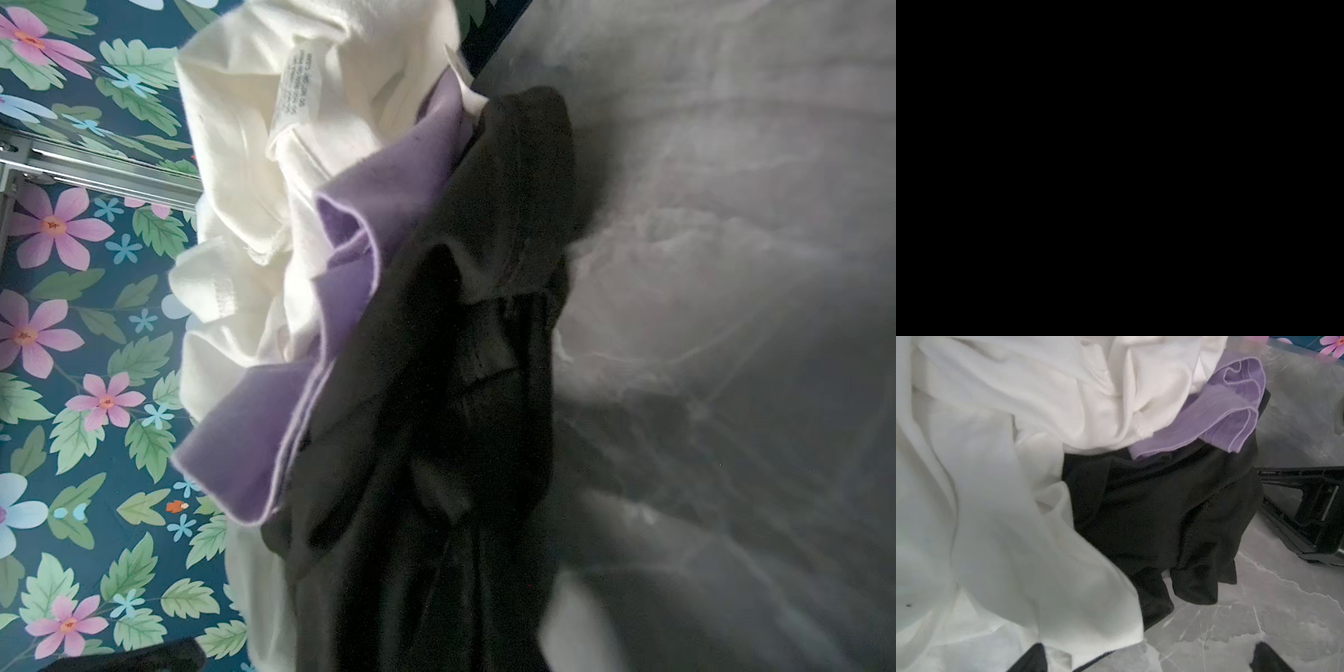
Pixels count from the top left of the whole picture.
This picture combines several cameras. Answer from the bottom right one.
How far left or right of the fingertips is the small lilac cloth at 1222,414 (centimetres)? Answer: 4.2 centimetres right.
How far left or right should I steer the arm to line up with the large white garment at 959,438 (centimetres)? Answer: 8.5 centimetres left.
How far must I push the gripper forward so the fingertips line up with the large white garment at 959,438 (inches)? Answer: Approx. 2.2 inches.
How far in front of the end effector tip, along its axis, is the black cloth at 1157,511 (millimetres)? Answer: Approx. 75 millimetres.
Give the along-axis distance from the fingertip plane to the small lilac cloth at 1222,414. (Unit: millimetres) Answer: Approx. 94 millimetres.
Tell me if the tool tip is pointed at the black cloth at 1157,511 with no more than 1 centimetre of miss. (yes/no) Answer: No.
